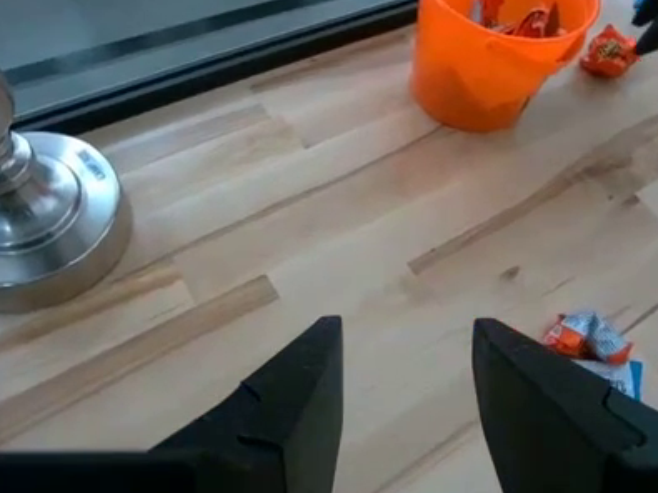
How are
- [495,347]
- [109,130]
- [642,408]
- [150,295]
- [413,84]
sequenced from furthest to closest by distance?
[413,84], [109,130], [150,295], [495,347], [642,408]

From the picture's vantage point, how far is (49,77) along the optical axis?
1.659 m

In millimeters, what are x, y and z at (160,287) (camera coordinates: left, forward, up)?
(117, 383, -28)

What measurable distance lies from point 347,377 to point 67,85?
1613mm

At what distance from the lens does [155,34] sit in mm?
1782

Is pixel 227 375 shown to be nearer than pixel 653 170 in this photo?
Yes

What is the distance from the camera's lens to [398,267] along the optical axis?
15.94 inches

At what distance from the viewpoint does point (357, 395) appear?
353 millimetres

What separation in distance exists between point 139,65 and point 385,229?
1532mm

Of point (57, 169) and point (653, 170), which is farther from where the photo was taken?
point (653, 170)

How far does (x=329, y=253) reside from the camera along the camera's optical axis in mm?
407

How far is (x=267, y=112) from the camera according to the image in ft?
1.557

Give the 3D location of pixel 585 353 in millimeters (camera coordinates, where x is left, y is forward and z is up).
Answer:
(-179, 365, -75)

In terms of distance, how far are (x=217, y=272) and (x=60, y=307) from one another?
104mm

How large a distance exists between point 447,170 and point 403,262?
0.334 ft

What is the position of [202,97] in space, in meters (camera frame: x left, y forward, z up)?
(0.110, 0.478, 0.130)

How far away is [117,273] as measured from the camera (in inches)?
15.21

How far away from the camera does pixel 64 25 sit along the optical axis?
5.811ft

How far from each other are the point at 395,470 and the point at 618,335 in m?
0.181

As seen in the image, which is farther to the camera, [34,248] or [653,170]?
[653,170]

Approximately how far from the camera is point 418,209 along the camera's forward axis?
434 mm

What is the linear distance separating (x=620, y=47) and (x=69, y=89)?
5.108 feet

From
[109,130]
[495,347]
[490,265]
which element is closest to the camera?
[495,347]
